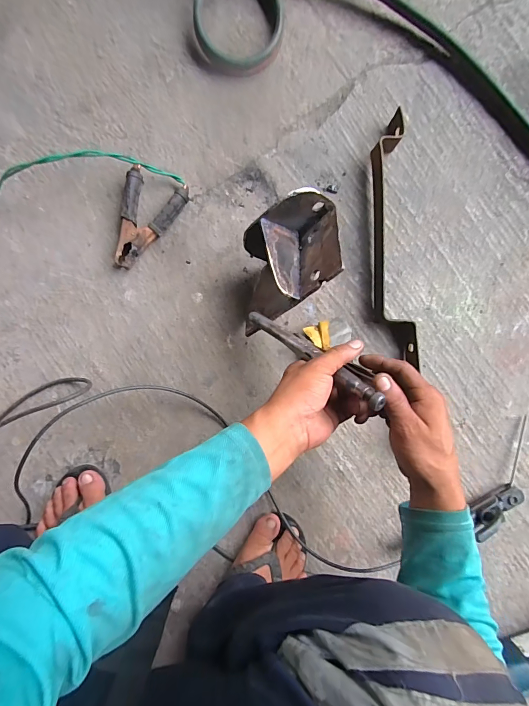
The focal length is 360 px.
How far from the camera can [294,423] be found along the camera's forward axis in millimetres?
331

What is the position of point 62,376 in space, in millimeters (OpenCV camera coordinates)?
(-298, 35, 531)

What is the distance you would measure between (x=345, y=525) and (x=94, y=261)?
54.9 cm

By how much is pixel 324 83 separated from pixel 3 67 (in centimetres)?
48.0

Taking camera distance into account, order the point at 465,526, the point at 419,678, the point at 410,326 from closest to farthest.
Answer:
1. the point at 419,678
2. the point at 465,526
3. the point at 410,326

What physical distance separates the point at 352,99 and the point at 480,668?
2.188 ft

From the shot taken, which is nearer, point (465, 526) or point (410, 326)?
point (465, 526)

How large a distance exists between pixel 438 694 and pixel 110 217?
1.986 feet

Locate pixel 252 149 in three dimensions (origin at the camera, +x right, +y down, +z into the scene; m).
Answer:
(-0.018, -0.311, 0.551)

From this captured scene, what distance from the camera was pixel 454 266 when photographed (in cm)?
55.6

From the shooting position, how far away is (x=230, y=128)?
21.66 inches

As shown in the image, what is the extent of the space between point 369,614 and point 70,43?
78.1 cm

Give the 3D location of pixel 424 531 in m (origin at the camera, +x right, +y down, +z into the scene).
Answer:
(0.159, 0.177, 0.358)

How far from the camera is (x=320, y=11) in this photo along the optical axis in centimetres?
55.9

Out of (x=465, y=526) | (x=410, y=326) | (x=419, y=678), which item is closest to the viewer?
(x=419, y=678)

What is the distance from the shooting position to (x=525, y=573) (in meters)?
0.562

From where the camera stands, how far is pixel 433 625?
0.662 ft

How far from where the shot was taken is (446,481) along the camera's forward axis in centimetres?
34.2

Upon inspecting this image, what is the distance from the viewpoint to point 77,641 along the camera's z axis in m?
0.235

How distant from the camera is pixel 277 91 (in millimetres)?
553

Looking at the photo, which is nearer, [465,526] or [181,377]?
[465,526]

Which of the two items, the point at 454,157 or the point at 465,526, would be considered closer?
the point at 465,526
